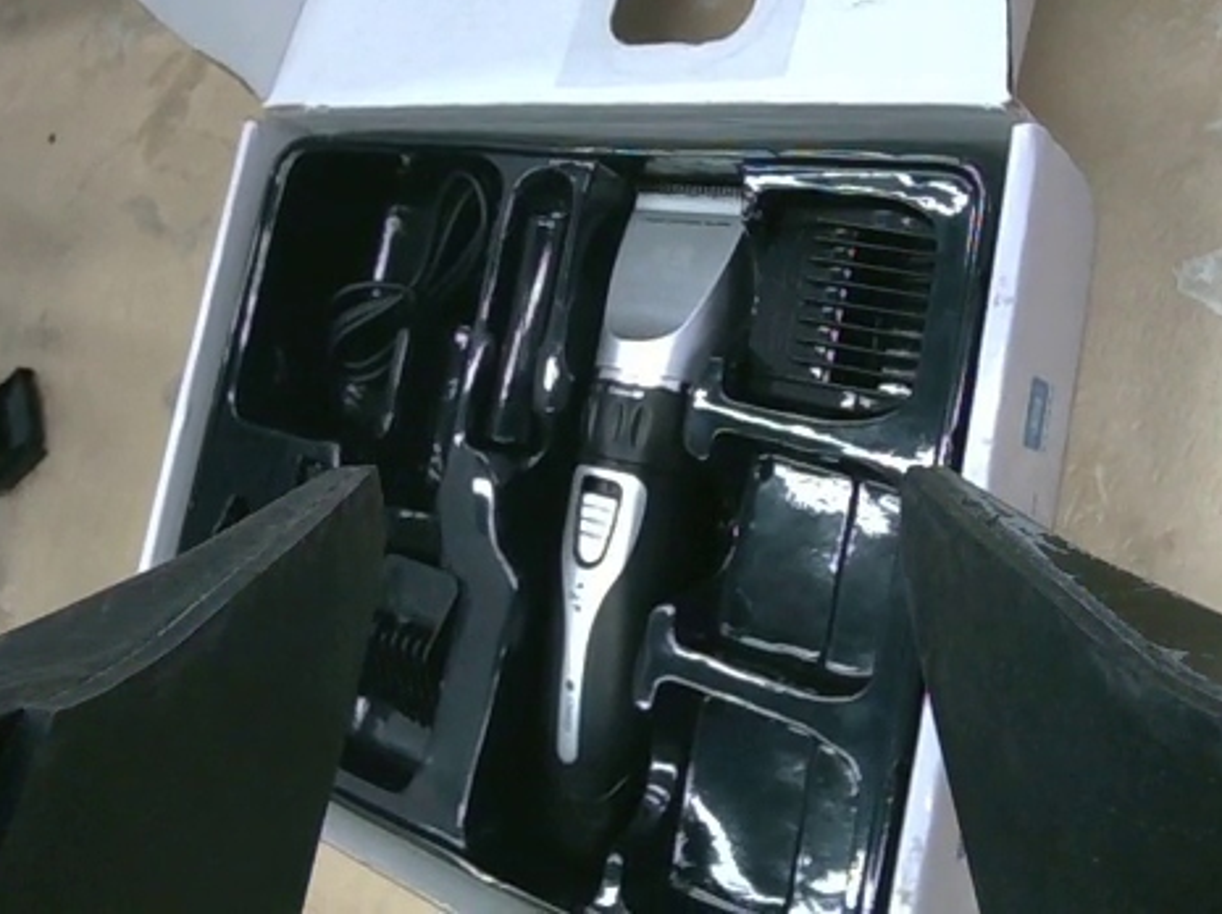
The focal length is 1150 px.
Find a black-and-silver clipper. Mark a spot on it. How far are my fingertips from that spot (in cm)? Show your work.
Where the fingertips would meet: at (634, 502), depth ≈ 14.8 cm
Black-and-silver clipper: at (671, 303), depth ≈ 30.0 cm
Forward = object depth - fingertip depth = 30.0 - 14.8 = 15.2 cm
Right of the fingertips ≈ 0.8 cm
Down from the fingertips ≈ -2.5 cm
Distance = √(forward² + right² + down²) = √(15.2² + 0.8² + (-2.5)²) = 15.4 cm
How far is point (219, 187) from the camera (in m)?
0.502
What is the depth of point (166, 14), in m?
0.367
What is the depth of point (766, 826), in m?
0.265
